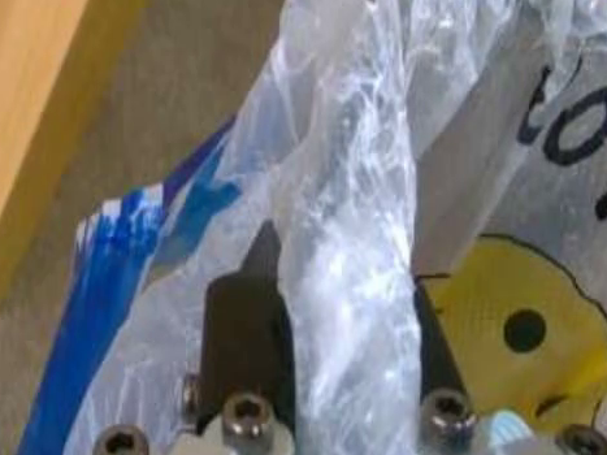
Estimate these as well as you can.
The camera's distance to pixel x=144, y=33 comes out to 0.724 m.
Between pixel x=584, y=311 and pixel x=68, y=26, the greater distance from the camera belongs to pixel x=68, y=26.
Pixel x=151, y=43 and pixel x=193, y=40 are 0.059 m apart.
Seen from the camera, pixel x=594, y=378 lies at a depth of 0.241 m.
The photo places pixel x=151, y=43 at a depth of 0.727 m.
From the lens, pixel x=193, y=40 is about 0.769 m away.
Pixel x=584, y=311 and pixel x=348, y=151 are 0.143 m apart.
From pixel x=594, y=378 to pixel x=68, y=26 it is 0.267 m.
